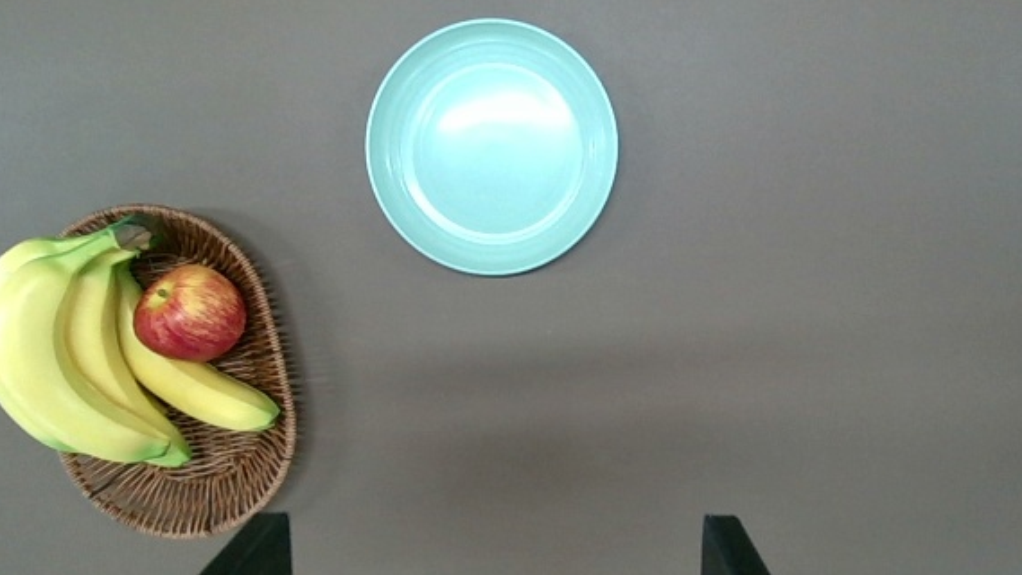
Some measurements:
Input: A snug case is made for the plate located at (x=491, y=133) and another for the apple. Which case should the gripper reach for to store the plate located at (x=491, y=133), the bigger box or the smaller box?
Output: The bigger box
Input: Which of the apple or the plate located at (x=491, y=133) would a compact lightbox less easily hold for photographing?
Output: The plate
